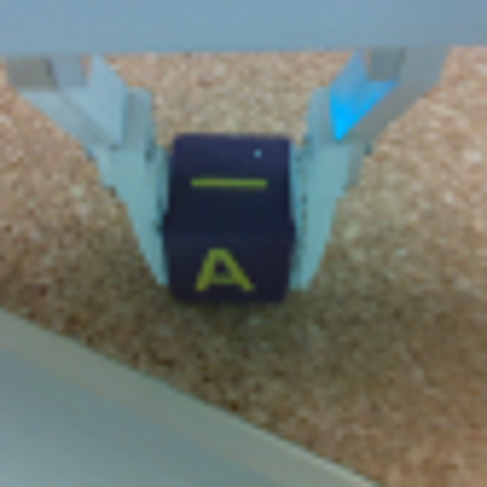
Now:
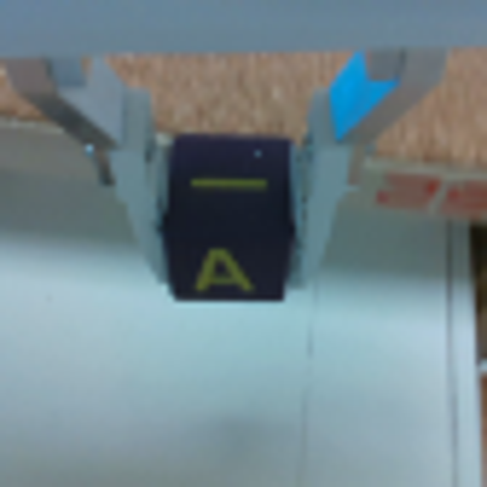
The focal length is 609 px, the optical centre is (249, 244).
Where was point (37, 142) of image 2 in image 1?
out of view
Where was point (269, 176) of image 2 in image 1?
moved
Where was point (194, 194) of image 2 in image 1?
moved
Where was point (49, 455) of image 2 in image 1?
out of view
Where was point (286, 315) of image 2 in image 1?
out of view
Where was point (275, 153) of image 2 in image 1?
moved
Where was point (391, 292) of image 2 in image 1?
out of view
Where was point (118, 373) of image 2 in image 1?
out of view
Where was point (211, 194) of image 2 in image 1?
moved
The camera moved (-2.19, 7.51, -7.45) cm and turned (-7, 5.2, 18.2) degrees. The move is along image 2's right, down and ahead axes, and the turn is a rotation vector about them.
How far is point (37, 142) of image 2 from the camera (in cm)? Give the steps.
In image 1: out of view, so can't triangulate
Depth ≈ 27.0 cm
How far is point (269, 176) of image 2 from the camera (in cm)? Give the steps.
In image 1: it moved, so can't triangulate
Depth ≈ 17.1 cm
